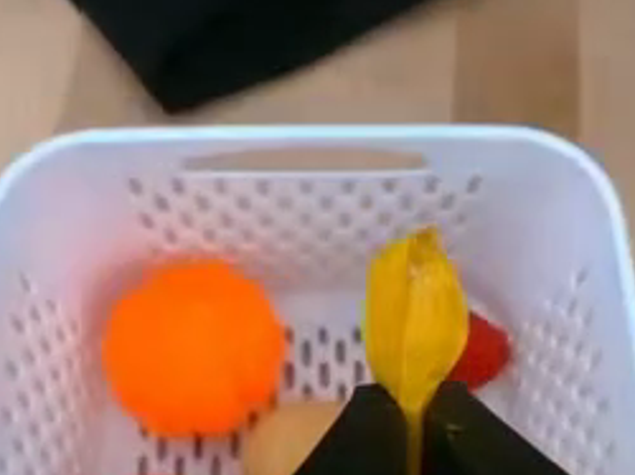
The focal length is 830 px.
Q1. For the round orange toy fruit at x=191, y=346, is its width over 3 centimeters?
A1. yes

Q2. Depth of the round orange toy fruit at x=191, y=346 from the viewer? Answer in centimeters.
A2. 22.4 centimeters

